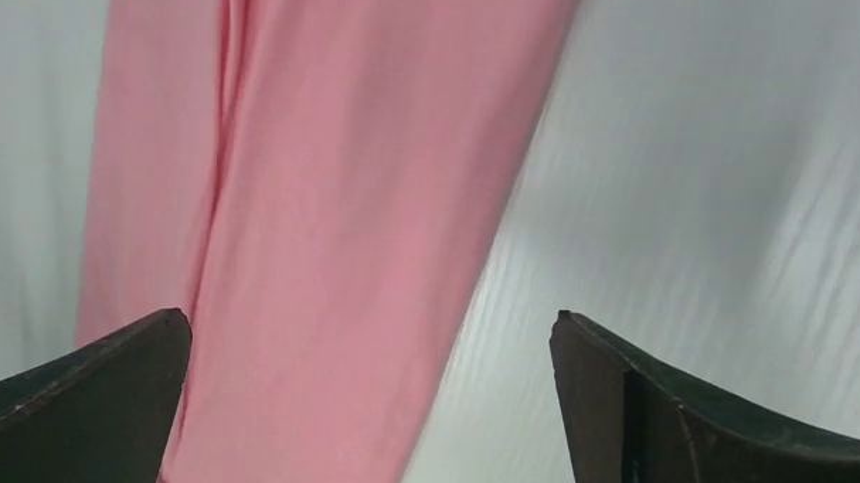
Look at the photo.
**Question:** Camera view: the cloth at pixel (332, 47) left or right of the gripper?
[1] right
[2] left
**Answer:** [2]

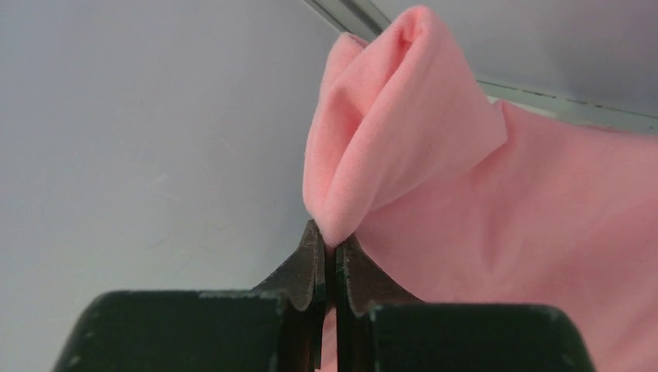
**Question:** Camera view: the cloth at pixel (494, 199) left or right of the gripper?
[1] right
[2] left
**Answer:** [1]

